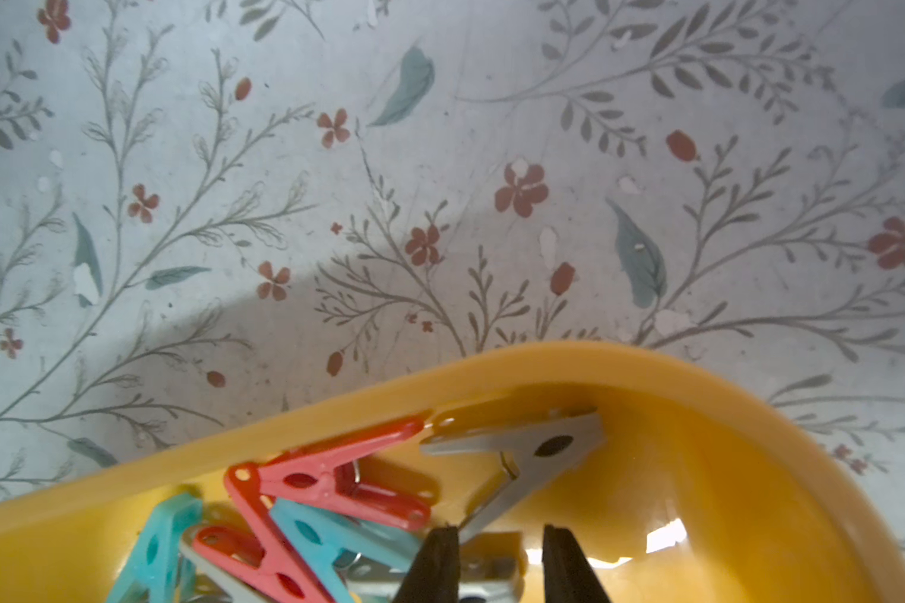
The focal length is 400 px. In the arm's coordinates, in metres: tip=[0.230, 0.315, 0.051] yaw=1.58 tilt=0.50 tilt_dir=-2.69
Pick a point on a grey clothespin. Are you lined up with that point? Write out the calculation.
Grey clothespin: at (541, 450)
Going straight down, the gripper lands at: (521, 502)
Error right in the picture: about 0.006 m
Error up in the picture: about 0.016 m
Picture right, in the arm's axes = (cos(yaw), sin(yaw)) = (cos(1.58), sin(1.58)) = (-0.009, 1.000)
Picture up, in the arm's axes = (-sin(yaw), cos(yaw)) = (-1.000, -0.009)
Move = error right * picture right + error up * picture up = 0.006 * (-0.009, 1.000) + 0.016 * (-1.000, -0.009) = (-0.016, 0.006) m
Target = tip + move = (0.230, 0.315) + (-0.016, 0.006) = (0.214, 0.321) m
Distance to move = sqrt((-0.016)^2 + 0.006^2) = 0.017 m
Lined up (within 0.02 m)? 0.017 < 0.02, so yes
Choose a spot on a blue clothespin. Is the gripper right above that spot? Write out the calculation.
Blue clothespin: at (153, 572)
Going straight down, the gripper lands at: (521, 502)
Error right in the picture: about -0.129 m
Error up in the picture: about -0.033 m
Picture right, in the arm's axes = (cos(yaw), sin(yaw)) = (cos(1.58), sin(1.58)) = (-0.009, 1.000)
Picture up, in the arm's axes = (-sin(yaw), cos(yaw)) = (-1.000, -0.009)
Move = error right * picture right + error up * picture up = -0.129 * (-0.009, 1.000) + (-0.033) * (-1.000, -0.009) = (0.034, -0.129) m
Target = tip + move = (0.230, 0.315) + (0.034, -0.129) = (0.264, 0.186) m
Distance to move = sqrt(0.034^2 + (-0.129)^2) = 0.133 m
Lined up (within 0.02 m)? 0.133 >= 0.02, so no
